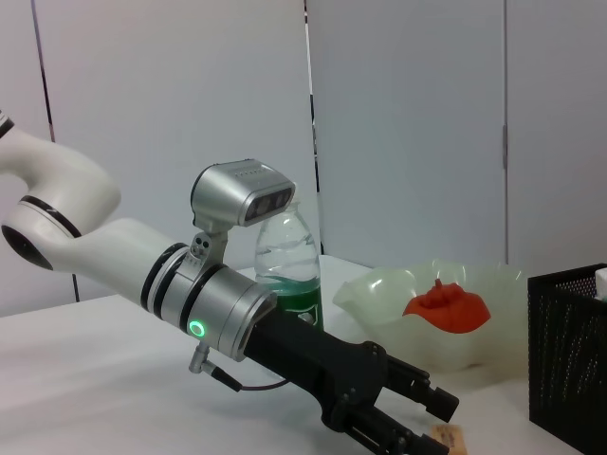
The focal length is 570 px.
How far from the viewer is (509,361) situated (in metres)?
0.524

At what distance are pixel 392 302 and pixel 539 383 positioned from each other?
9.81 inches

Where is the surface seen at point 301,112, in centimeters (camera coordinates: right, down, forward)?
(-1.5, -19.5, 95.8)

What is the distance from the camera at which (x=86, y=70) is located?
2.649 feet

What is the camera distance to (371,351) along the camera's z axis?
1.245ft

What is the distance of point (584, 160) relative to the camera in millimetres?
561

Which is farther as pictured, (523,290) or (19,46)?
(19,46)

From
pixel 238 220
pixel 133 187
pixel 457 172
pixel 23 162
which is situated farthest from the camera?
pixel 133 187

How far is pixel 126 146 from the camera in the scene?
84.7 cm

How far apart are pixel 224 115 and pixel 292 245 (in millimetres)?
456

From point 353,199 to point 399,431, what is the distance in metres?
0.594

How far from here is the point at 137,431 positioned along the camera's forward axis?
0.453 metres

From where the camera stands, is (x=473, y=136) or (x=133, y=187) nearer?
(x=473, y=136)

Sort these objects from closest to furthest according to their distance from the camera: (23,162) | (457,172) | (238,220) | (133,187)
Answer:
(238,220), (23,162), (457,172), (133,187)

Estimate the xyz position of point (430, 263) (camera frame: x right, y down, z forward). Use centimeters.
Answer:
(14.2, 4.1, 67.7)

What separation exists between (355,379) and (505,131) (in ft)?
1.284

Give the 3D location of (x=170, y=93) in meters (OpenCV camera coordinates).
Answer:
(-0.208, -0.203, 0.861)

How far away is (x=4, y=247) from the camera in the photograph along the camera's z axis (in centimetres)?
79.8

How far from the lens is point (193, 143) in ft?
2.917

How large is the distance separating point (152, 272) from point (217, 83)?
556mm

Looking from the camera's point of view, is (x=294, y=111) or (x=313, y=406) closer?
(x=313, y=406)

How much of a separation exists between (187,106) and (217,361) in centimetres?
44.8

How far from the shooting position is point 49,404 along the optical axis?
510mm
